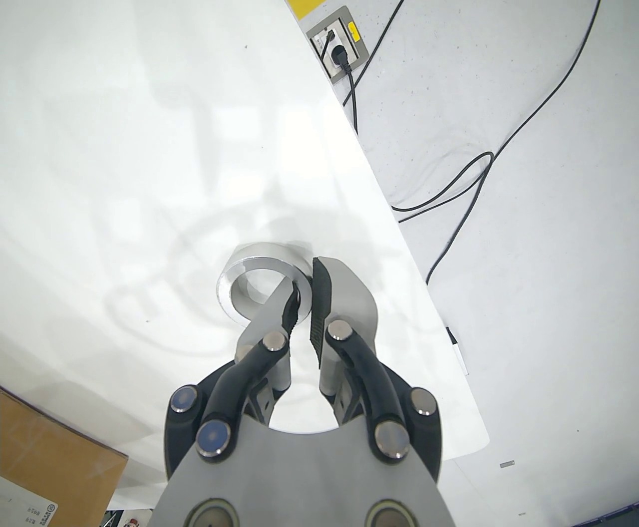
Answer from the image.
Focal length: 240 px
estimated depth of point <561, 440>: 1.26 m
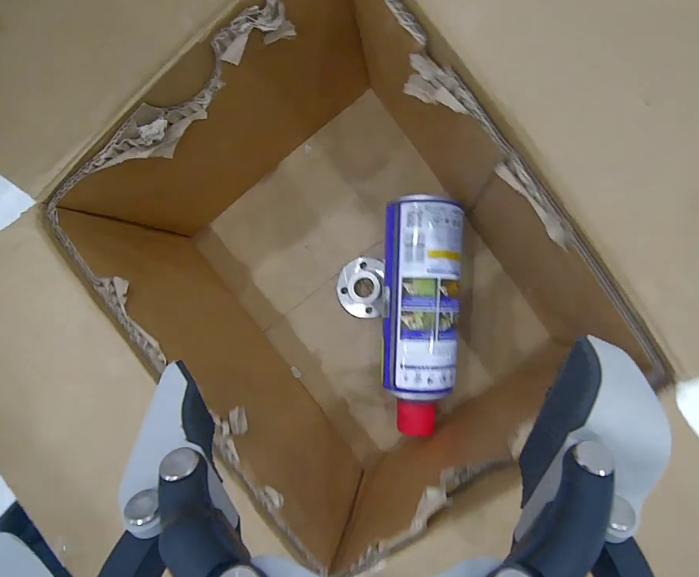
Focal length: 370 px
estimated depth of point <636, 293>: 0.17 m
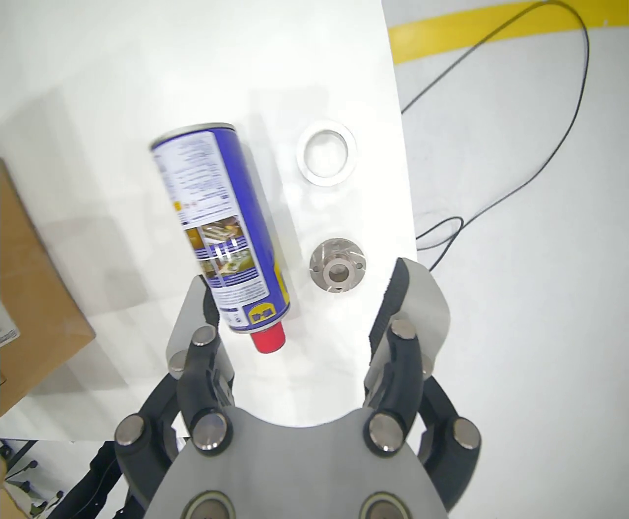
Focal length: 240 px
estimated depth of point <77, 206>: 0.25 m
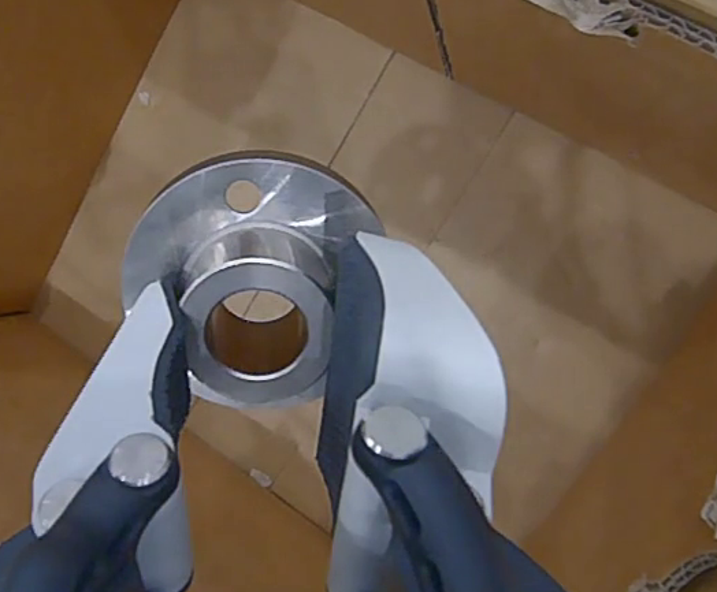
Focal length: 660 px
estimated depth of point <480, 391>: 0.09 m
